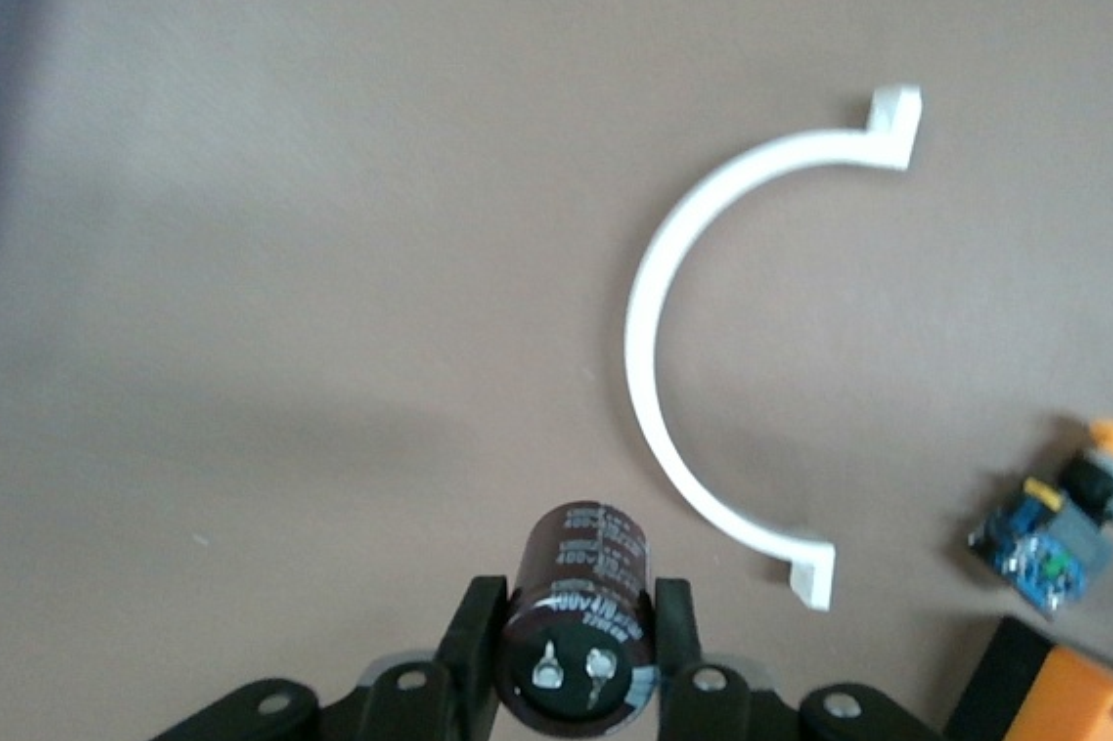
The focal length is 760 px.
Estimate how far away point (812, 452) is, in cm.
31.1
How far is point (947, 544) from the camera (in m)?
0.323
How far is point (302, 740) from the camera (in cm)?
10.7
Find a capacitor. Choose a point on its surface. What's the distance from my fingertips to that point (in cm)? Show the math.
Where the fingertips would meet: pixel (578, 650), depth ≈ 16.4 cm
Capacitor: pixel (576, 614), depth ≈ 13.4 cm
Ahead = object depth - fingertip depth = 13.4 - 16.4 = -3.0 cm
Right of the fingertips ≈ 0.1 cm
Down from the fingertips ≈ -1.8 cm
Straight-line distance = √(ahead² + right² + down²) = √((-3.0)² + 0.1² + (-1.8)²) = 3.5 cm
